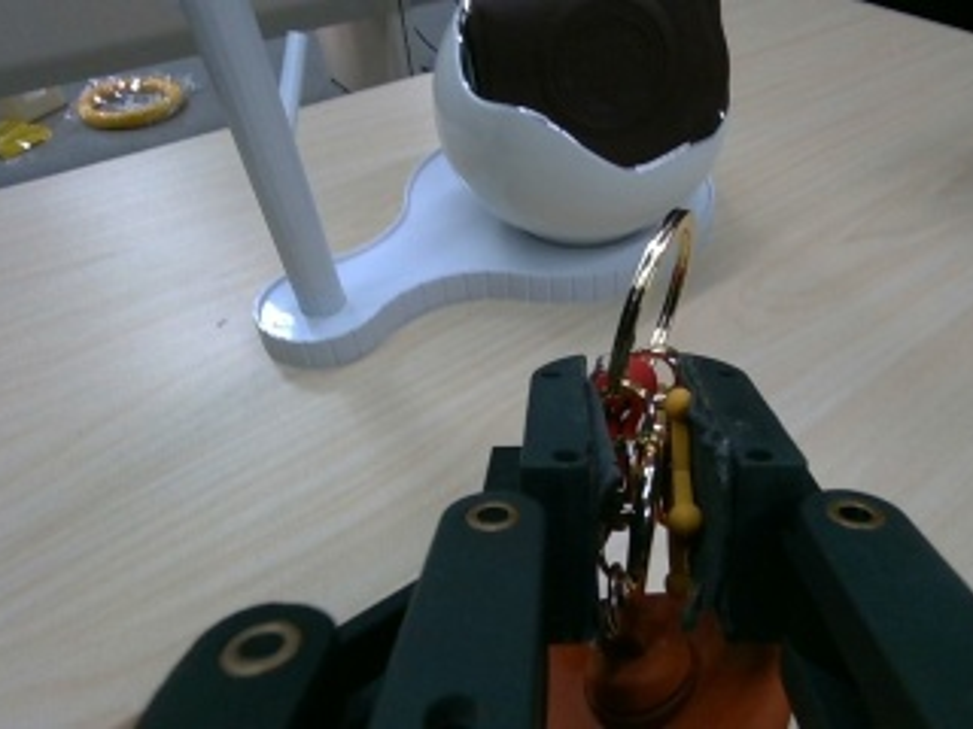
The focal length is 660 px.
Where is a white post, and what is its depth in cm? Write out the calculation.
Position in the image: (247, 104)
Edges: (245, 162), (293, 143)
Span in pixels = √((293 − 245)² + (162 − 143)²) = 52 px
Real span ≈ 1.8 cm
Depth = focal length × real span ÷ span in pixels = 660 × 1.8 ÷ 52 = 22.8 cm
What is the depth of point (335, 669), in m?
0.059
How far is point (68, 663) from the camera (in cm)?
19.1
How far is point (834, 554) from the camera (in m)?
0.065
